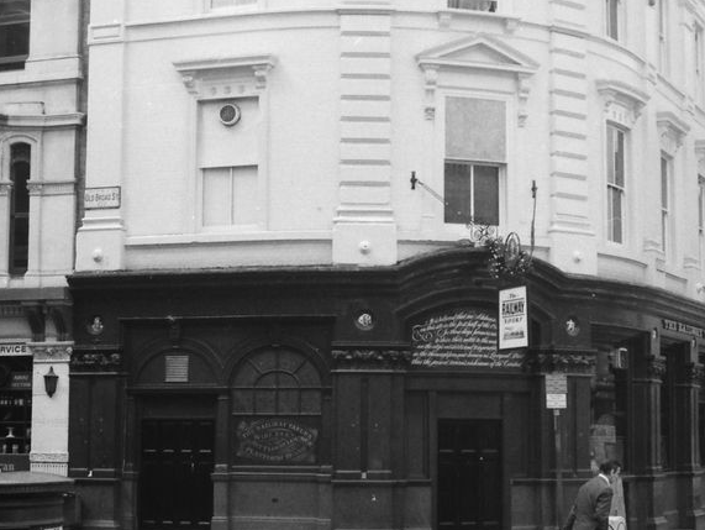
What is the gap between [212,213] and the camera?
27153 millimetres

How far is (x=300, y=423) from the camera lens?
85.7 feet

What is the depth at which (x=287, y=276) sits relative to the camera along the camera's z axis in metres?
25.9

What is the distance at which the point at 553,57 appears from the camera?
91.3 ft

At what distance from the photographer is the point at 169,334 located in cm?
2692

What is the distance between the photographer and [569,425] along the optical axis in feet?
88.8

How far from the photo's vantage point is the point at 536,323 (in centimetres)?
2712

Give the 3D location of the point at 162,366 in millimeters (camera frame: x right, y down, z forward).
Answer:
(-3500, 1865, 27053)

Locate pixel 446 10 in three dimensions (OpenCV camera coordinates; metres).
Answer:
(1.72, -4.66, 26.79)

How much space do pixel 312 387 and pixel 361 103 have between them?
5.17m

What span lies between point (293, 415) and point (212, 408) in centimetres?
160

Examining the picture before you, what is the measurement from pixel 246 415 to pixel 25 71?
8.24 m

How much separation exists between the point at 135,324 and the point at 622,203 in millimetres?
10294

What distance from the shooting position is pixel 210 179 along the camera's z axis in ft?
89.5

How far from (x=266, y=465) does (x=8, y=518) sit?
49.3 feet

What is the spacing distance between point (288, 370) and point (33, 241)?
5.76 metres

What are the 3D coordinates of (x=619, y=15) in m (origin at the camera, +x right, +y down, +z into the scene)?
(5.54, -5.18, 30.27)

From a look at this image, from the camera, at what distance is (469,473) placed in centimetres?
2656
